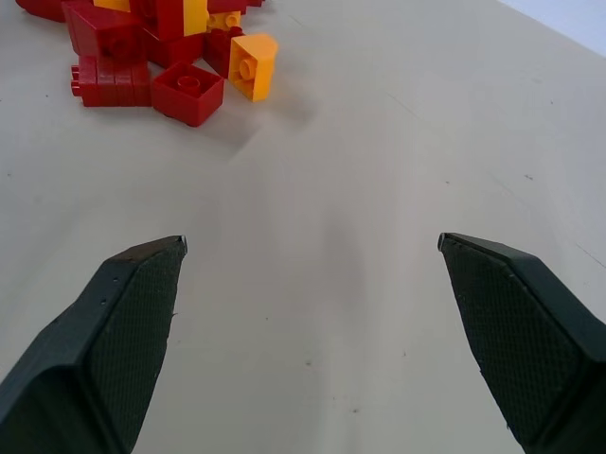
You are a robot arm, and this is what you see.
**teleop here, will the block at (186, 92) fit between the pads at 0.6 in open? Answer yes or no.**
No.

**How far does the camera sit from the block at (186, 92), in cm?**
20.7 cm.

